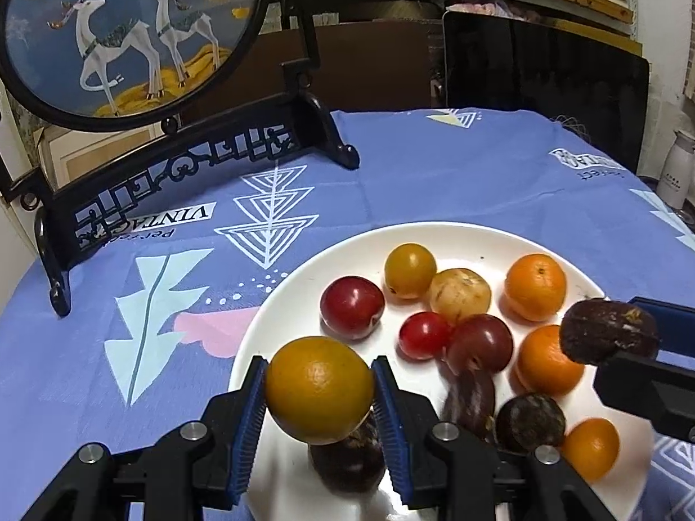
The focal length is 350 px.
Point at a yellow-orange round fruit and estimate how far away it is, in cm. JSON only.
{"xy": [319, 390], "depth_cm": 9.4}
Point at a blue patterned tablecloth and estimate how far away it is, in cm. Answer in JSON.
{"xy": [70, 373], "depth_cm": 23.0}
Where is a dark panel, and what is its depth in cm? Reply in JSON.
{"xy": [548, 69], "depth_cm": 79.4}
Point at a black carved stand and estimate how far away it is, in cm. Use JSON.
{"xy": [132, 13], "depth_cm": 22.8}
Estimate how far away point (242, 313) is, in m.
0.255
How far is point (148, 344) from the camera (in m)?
0.243
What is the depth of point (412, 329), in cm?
19.2
